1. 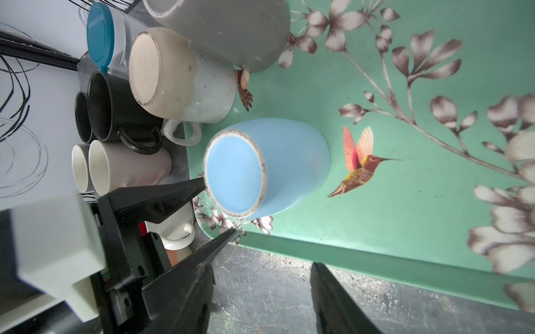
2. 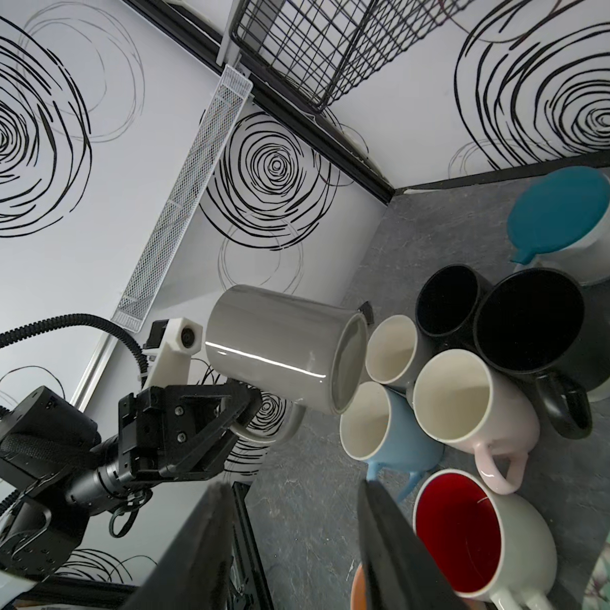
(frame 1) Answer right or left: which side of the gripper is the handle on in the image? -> left
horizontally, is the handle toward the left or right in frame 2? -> right
